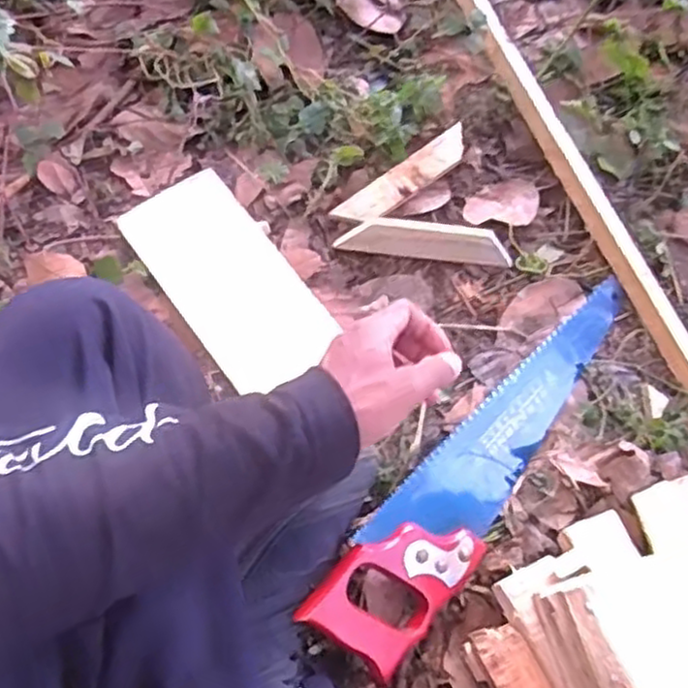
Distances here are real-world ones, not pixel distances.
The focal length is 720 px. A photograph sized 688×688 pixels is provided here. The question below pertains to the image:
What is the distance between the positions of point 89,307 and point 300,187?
1.152 ft

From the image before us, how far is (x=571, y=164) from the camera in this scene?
0.730m

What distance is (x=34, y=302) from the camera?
1.427 ft

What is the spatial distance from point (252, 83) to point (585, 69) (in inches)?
14.28

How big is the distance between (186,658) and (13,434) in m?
0.166

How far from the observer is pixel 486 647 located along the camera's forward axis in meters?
0.541

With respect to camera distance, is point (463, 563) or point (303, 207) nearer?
point (463, 563)

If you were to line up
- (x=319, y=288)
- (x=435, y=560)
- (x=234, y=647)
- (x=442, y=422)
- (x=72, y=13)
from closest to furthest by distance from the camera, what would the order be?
1. (x=234, y=647)
2. (x=435, y=560)
3. (x=442, y=422)
4. (x=319, y=288)
5. (x=72, y=13)

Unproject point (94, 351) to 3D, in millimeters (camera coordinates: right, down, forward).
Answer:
(-146, 4, 423)

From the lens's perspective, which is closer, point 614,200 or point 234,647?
point 234,647

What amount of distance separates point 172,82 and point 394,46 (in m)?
0.250

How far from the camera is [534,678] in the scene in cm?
53.6

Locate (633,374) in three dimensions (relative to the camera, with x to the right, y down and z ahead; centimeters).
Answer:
(26.0, 2.7, 65.1)

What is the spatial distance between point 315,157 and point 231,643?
1.599 ft

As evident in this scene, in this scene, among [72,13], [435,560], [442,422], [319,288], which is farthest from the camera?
[72,13]

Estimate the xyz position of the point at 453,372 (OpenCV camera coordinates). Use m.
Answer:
(0.070, 0.018, 0.465)

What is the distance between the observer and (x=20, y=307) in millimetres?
435

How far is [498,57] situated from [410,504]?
49.8 cm

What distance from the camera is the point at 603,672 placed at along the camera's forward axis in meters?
0.473

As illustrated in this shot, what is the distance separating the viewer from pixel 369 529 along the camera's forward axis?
0.551 m

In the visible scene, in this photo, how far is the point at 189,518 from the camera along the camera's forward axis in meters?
0.384

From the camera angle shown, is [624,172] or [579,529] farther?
[624,172]

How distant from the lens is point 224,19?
0.791 meters
